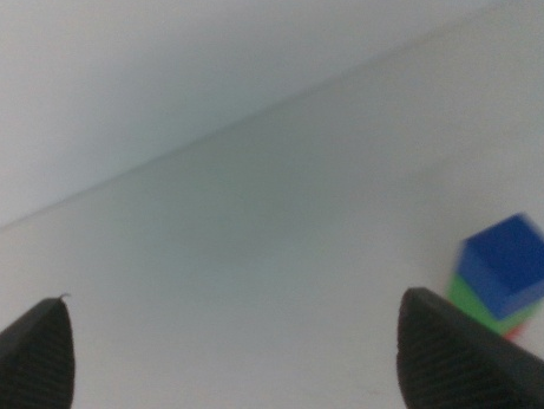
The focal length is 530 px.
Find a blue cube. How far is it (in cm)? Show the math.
Location: (511, 265)
Edge pixels: (483, 231), (539, 299)
Apparent size = √((539 − 483)² + (299 − 231)²) = 88 px
Actual size ≈ 6.6 cm
Depth = focal length × actual size ÷ apparent size = 530 × 6.6 ÷ 88 = 39.8 cm
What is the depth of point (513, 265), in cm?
36.4
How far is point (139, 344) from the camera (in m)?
0.558
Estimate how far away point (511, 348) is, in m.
0.090
